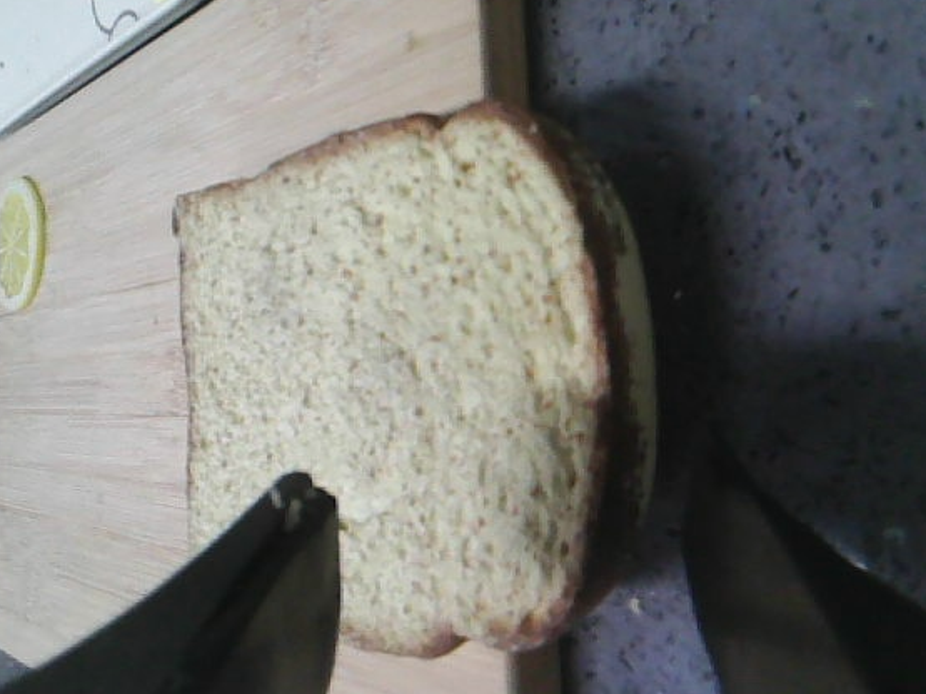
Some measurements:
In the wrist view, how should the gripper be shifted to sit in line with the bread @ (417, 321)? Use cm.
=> 1.8 to the left; 0.9 up
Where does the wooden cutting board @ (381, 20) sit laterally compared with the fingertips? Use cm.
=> 3.1 to the left
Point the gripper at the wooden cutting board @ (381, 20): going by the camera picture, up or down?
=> up
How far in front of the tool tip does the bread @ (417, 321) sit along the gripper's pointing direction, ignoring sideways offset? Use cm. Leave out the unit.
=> 5.7
